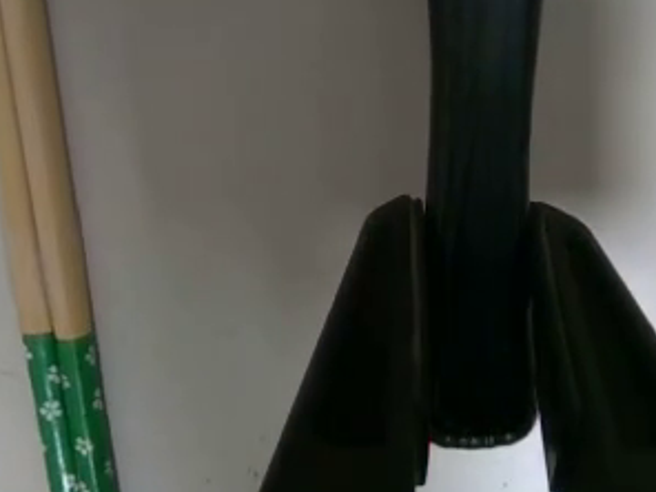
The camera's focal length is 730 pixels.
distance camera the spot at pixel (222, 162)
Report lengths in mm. 164 mm
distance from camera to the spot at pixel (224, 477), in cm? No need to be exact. 19 cm
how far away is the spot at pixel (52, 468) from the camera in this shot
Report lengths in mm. 177 mm
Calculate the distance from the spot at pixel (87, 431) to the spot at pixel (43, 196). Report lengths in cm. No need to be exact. 6 cm
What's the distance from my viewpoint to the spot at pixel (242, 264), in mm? 175 mm
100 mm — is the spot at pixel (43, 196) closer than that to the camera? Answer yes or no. no
